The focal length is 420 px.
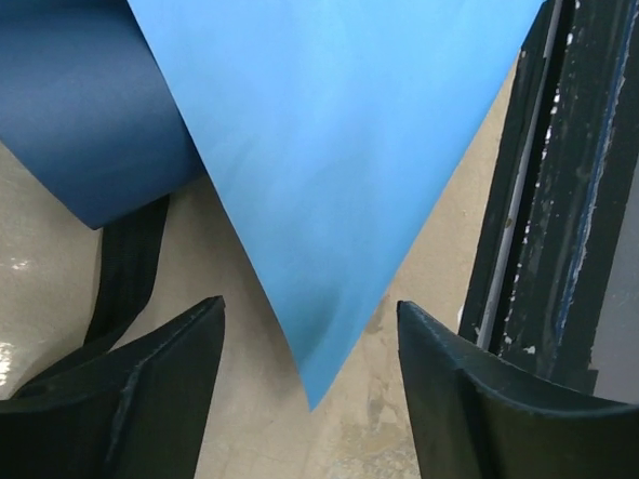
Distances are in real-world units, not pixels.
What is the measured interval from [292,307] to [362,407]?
0.363ft

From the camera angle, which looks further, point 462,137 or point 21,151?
point 462,137

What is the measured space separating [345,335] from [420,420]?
7.4 centimetres

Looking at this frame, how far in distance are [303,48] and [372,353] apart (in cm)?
16.8

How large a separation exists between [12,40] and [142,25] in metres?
0.031

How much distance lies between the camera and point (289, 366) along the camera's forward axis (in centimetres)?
21.9

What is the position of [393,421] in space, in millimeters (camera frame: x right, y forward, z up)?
(45, 256, -111)

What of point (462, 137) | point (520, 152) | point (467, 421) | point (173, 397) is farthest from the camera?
point (520, 152)

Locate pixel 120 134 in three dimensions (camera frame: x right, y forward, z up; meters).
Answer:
(-0.056, 0.119, 0.029)

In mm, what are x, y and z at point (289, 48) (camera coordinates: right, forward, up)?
(-10, 138, 63)

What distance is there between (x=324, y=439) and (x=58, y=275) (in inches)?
6.26

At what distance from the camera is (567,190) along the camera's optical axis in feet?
0.981

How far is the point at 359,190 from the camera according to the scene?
165 millimetres

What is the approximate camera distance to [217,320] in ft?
0.462

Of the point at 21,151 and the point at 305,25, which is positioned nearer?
the point at 21,151

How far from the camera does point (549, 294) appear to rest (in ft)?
0.998

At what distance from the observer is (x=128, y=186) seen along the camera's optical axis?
0.129 m

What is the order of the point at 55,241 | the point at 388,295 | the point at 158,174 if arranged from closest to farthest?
the point at 158,174 → the point at 55,241 → the point at 388,295

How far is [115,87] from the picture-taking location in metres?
0.116

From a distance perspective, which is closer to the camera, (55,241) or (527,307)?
(55,241)

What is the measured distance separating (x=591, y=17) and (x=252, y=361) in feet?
1.057

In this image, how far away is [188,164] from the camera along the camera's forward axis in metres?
0.138

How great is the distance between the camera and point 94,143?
11.6 cm
